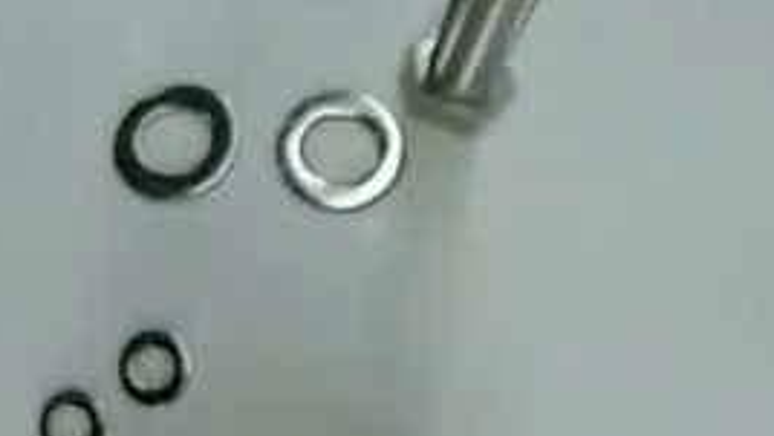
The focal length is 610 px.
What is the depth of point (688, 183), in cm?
17.3
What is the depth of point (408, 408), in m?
0.150
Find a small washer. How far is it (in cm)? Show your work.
Location: (353, 108)
Edges: (278, 153), (402, 153)
Span in the image = 402 - 278 = 124 px
Actual span ≈ 3.4 cm
Depth = focal length · actual span / span in the image = 610 · 3.4 / 124 = 16.7 cm
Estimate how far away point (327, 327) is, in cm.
15.2
